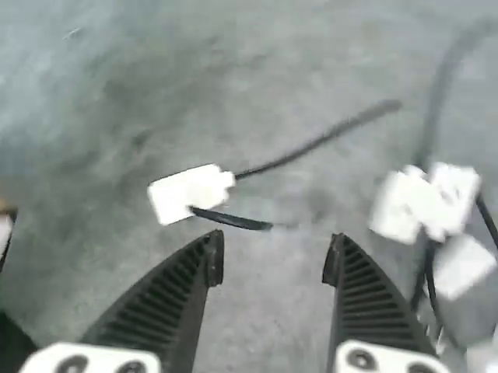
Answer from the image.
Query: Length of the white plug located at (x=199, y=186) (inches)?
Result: About 2.4 inches.
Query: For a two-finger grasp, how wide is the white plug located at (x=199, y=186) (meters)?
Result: About 0.029 meters.
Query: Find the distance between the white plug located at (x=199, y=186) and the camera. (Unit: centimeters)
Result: About 25.9 centimeters.
